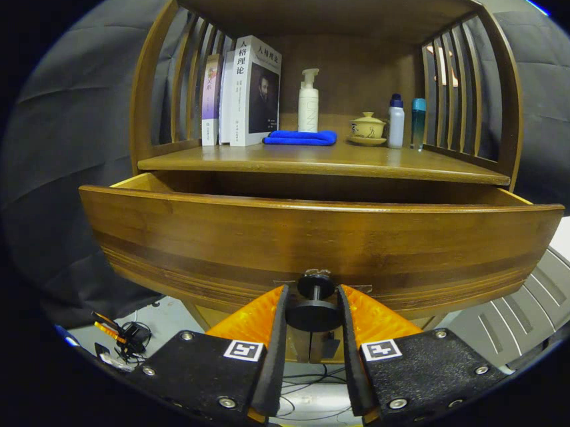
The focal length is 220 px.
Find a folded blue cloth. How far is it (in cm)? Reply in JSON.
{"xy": [301, 138], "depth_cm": 41.2}
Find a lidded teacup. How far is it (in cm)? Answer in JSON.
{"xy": [368, 127], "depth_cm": 42.6}
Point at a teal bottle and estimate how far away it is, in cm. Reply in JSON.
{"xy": [419, 122], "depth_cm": 44.6}
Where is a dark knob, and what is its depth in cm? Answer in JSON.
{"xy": [315, 307], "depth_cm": 10.0}
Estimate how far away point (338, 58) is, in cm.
47.6
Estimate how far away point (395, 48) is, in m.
0.45
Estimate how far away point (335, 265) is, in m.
0.13
